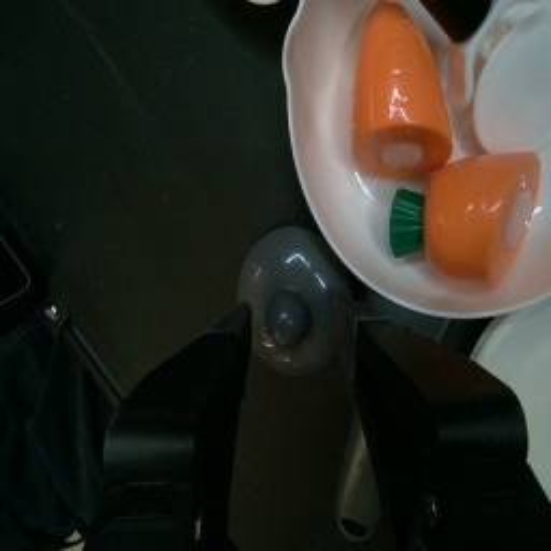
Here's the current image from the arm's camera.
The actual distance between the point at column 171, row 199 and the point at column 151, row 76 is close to 0.045 m.
